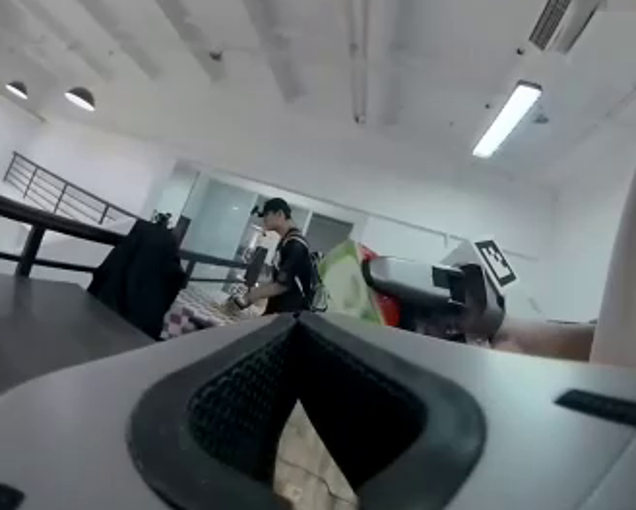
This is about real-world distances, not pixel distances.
Straight-line distance, the spot at (x=454, y=239) to the spot at (x=231, y=20): 13.0 ft.
Seen from the camera, the spot at (x=454, y=239) lies at a depth of 11.8 ft.
The spot at (x=80, y=63) is at a depth of 12.7 ft.
The spot at (x=200, y=57) lies at roughly 11.6 ft from the camera.
Measured in 3D, the distance from the spot at (x=200, y=57) to the spot at (x=144, y=287) is 12.8 ft.
Of the spot at (x=231, y=20) and the spot at (x=227, y=222), the one in front from the camera's view is the spot at (x=231, y=20).
The camera is separated from the spot at (x=51, y=227) by 3.3 ft.
